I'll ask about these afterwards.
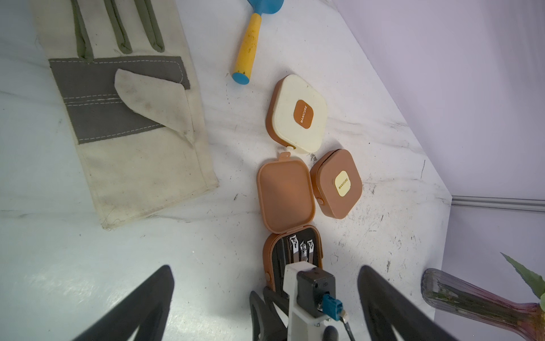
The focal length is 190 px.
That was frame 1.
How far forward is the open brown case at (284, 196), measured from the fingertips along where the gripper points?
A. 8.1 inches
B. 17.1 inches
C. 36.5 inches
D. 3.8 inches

A

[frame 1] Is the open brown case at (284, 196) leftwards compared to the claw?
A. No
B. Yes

A

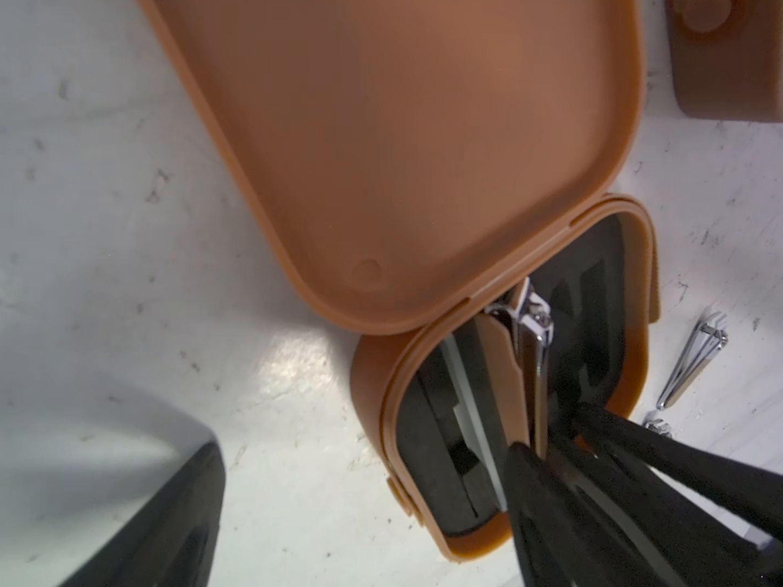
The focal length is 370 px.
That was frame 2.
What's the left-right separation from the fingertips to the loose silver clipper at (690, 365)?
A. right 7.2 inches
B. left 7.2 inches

A

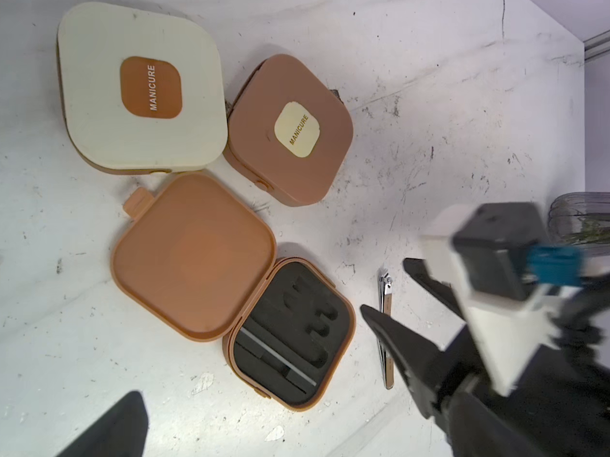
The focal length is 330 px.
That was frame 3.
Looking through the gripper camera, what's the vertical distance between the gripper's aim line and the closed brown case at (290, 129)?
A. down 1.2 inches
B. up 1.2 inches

B

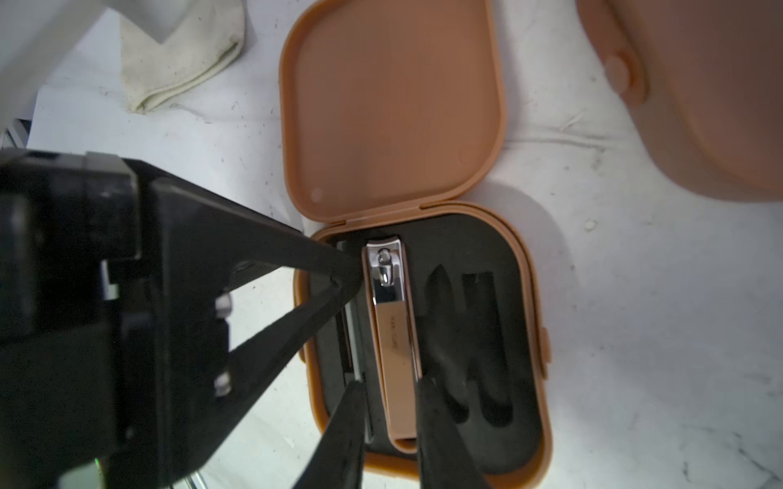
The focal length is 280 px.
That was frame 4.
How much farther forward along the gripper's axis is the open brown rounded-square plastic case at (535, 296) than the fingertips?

0.8 inches

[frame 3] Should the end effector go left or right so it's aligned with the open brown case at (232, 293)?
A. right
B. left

B

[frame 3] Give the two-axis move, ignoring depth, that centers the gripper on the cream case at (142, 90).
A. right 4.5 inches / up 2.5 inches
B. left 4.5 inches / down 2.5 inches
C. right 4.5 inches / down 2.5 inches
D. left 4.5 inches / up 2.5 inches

D

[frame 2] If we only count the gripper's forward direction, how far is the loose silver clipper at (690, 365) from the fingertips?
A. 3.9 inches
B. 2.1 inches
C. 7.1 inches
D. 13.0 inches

A

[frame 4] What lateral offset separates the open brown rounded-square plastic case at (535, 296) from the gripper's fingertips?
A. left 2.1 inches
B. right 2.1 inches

B

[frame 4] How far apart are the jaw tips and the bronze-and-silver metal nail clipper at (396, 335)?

1.0 inches

